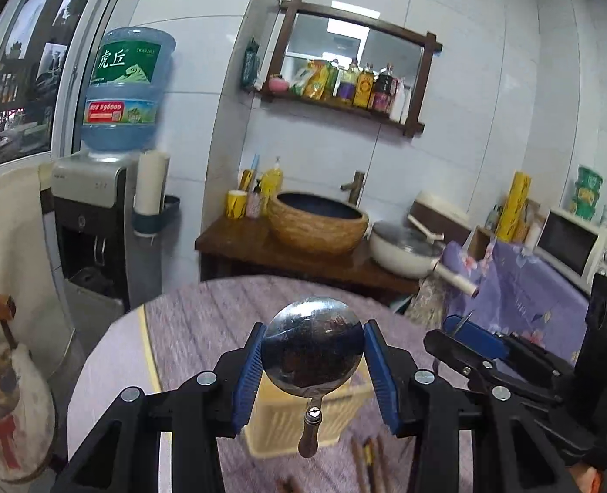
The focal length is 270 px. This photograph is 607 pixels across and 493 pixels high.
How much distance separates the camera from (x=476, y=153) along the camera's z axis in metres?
1.112

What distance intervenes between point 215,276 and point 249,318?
487mm

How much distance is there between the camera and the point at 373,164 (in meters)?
1.174

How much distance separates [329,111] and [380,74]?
0.290 m

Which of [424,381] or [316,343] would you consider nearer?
[424,381]

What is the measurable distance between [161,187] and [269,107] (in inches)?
26.93

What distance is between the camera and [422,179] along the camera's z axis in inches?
46.66

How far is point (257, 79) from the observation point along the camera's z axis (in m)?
0.839

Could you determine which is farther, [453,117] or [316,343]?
[453,117]

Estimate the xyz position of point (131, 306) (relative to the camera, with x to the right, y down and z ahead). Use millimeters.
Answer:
(-574, 190, 740)

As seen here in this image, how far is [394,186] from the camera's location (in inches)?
47.54

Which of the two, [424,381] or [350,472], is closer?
[424,381]

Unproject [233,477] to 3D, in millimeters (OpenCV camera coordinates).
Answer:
(-92, 286, 231)

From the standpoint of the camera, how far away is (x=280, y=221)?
89.0 centimetres

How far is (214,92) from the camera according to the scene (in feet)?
2.355

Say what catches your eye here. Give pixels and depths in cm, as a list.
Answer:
- round spoon (312,350): 10.3 cm
- cream utensil basket (271,420): 22.4 cm

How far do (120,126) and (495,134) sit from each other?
1624 millimetres

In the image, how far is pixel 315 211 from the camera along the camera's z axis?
3.742 ft
